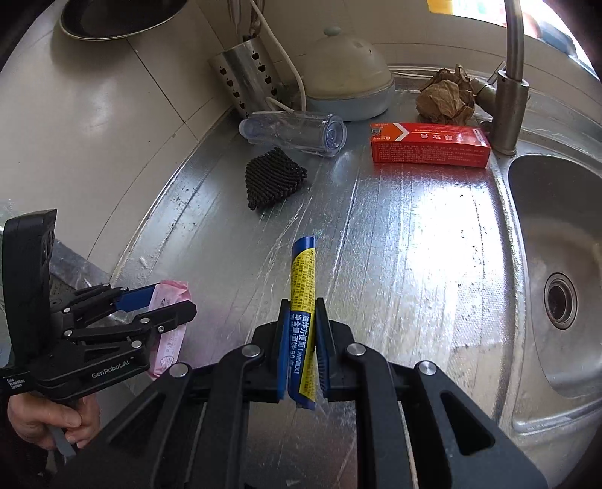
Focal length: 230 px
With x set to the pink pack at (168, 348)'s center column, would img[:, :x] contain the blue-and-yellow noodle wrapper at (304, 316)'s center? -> No.
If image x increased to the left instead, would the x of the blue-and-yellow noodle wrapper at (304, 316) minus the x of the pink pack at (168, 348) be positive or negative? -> Negative.
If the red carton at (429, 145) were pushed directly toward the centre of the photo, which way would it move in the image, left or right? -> Left.
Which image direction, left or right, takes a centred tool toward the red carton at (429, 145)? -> Right.
